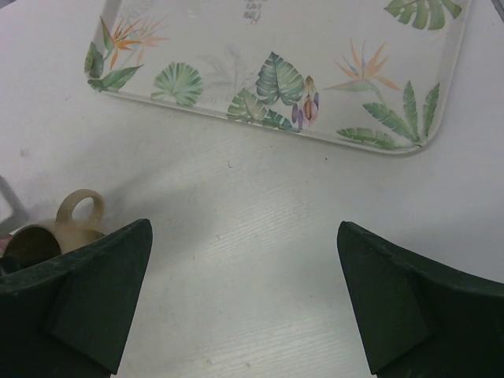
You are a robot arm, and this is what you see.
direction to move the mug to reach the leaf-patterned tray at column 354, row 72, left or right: right
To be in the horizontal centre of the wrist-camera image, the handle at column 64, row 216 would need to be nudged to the right.
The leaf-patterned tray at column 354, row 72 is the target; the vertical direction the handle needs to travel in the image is up.
